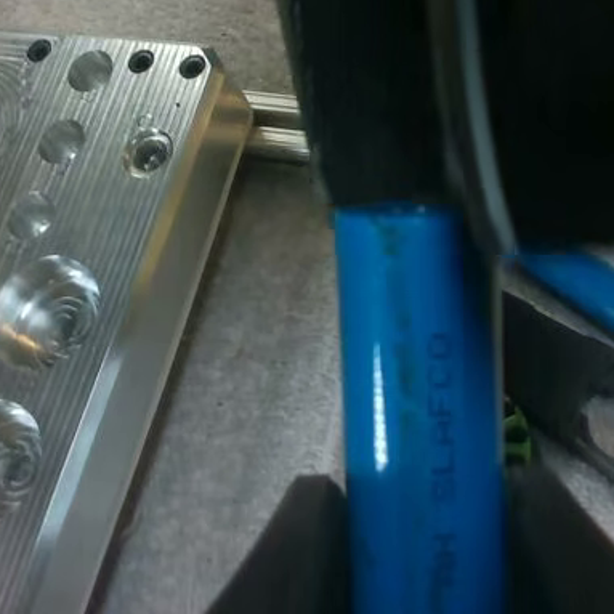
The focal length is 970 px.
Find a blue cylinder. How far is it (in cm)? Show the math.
Pixel: (422, 382)
Opposite edges: (345, 414), (500, 407)
Size in the image = √((500 − 345)² + (414 − 407)²) = 155 px
True size ≈ 1.3 cm
Depth = focal length × true size / size in the image = 970 × 1.3 / 155 = 8.1 cm
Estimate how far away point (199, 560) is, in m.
0.333
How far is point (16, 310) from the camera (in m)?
0.328
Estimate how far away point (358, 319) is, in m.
0.080
